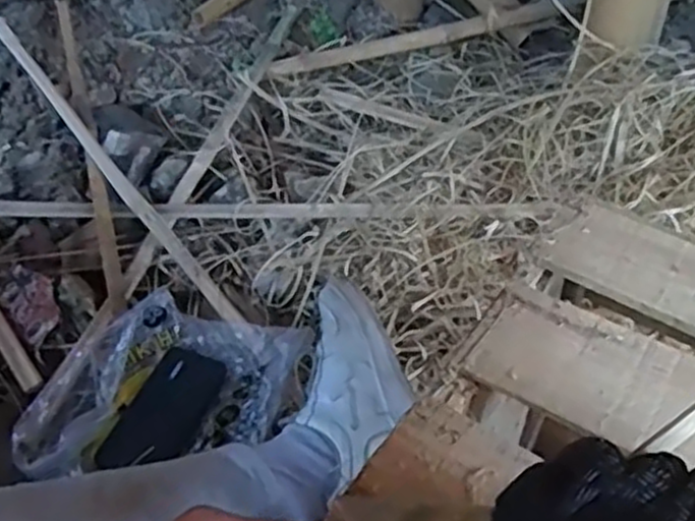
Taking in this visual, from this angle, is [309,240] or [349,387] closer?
[349,387]

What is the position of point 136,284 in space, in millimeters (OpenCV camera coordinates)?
(-271, 31, 980)

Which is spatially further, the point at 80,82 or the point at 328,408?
the point at 80,82

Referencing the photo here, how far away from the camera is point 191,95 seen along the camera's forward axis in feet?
4.21

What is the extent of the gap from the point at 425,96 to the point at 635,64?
1.180 feet

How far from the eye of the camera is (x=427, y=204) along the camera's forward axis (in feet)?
3.29

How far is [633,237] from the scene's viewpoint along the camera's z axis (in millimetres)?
527

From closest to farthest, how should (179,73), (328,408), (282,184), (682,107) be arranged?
(328,408), (682,107), (282,184), (179,73)

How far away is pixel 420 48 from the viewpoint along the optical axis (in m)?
1.35

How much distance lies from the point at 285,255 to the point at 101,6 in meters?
0.77

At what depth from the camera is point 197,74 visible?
133.6 cm

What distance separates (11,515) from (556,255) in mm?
450

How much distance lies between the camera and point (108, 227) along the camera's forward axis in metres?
1.05

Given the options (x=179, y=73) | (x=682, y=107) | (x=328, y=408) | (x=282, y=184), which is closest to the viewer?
(x=328, y=408)

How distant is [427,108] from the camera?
1231 millimetres

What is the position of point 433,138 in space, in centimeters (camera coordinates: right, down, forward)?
(13.3, -18.6, 114.1)

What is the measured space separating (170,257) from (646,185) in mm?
622

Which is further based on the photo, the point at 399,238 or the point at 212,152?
the point at 212,152

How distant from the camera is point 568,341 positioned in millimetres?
446

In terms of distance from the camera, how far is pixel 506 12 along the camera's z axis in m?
1.31

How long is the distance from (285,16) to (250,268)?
0.61 meters

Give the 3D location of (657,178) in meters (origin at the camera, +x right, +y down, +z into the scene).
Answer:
(0.392, -0.104, 0.927)

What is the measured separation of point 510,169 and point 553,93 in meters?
0.13
